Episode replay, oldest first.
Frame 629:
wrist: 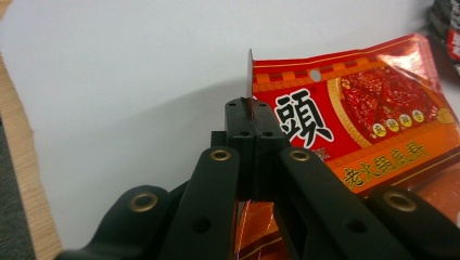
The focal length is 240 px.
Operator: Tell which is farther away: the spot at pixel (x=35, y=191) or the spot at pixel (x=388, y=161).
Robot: spot at pixel (x=388, y=161)
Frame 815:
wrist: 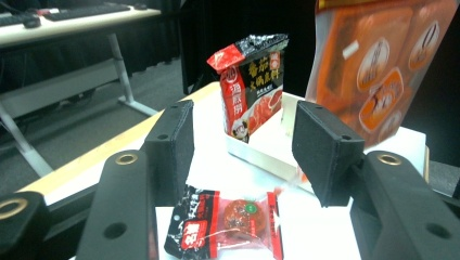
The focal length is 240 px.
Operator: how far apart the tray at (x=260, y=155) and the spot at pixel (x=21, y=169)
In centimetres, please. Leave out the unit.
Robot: 161.4
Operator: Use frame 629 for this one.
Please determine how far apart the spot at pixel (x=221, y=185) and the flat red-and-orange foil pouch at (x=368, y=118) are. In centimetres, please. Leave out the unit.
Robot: 11.9
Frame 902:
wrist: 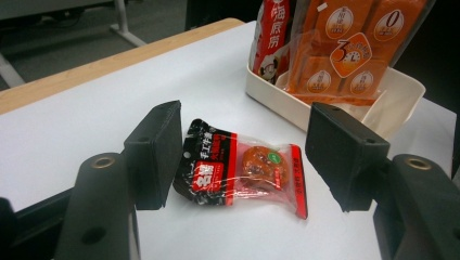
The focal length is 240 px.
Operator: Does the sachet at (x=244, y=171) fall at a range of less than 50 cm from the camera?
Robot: Yes.
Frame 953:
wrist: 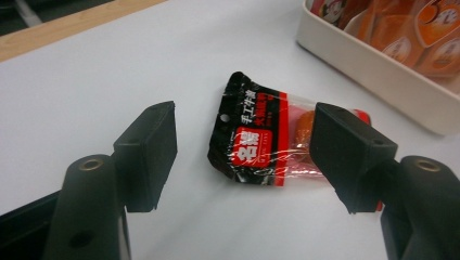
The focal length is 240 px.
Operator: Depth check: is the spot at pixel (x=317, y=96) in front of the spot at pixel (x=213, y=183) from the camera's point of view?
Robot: No.
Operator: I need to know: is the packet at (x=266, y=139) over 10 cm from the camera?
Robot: Yes.
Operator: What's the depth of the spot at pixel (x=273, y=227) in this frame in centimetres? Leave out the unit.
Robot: 18.2
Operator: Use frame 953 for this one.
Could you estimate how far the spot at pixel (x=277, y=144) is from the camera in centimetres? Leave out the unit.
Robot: 20.3
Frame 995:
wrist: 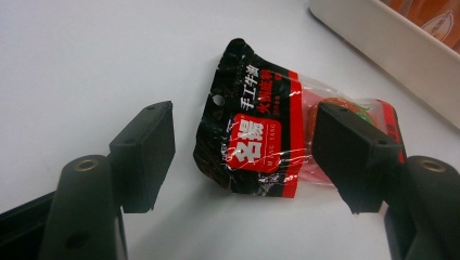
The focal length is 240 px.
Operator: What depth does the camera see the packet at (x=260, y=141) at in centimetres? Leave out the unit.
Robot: 14.9
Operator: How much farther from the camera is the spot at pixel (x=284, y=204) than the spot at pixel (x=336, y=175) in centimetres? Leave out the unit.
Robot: 5.8
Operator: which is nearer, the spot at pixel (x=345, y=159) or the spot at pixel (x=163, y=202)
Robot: spot at pixel (x=345, y=159)
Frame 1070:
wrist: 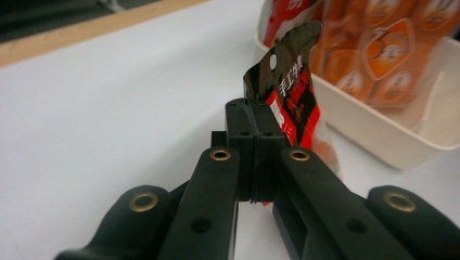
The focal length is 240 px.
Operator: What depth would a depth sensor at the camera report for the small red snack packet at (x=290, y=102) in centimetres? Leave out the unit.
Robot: 13.8
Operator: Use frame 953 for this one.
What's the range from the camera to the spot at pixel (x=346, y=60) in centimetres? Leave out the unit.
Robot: 27.0
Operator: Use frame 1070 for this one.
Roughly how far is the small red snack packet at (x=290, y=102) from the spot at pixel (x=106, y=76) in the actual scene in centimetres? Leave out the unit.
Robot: 22.0
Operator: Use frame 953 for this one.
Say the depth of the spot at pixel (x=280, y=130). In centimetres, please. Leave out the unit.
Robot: 21.4
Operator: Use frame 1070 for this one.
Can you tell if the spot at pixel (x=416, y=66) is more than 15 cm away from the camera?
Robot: Yes.
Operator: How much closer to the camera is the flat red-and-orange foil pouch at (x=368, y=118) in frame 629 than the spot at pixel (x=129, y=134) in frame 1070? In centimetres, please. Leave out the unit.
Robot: 7.8
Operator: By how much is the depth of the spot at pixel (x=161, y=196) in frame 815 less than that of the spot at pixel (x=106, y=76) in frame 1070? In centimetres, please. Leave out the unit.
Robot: 18.1
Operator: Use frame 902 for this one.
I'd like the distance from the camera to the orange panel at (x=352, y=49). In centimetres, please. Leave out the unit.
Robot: 31.3
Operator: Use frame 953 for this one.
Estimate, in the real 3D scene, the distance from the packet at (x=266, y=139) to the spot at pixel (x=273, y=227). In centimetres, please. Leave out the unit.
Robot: 7.3
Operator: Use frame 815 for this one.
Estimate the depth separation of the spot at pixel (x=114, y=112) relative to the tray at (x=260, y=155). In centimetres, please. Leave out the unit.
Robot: 148.6
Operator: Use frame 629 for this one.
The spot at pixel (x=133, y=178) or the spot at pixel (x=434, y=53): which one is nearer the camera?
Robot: spot at pixel (x=133, y=178)
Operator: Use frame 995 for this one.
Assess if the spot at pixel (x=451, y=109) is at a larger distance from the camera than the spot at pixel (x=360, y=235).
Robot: Yes.
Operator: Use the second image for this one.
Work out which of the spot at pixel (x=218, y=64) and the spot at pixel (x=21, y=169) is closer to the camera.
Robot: spot at pixel (x=218, y=64)
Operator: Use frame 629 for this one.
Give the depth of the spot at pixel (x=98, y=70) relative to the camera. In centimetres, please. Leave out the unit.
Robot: 13.6
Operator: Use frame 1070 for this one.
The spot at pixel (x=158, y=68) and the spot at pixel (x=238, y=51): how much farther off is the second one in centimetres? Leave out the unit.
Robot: 5.4
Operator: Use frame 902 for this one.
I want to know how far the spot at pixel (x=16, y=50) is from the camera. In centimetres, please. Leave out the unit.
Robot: 145.5
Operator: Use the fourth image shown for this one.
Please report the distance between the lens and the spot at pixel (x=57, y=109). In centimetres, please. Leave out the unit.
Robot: 22.1
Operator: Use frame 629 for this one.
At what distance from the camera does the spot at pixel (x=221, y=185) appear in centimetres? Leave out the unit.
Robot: 6.3
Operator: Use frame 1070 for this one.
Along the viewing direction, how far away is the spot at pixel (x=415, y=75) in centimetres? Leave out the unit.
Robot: 26.0
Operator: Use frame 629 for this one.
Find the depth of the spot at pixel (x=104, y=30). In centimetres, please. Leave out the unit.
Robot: 14.8
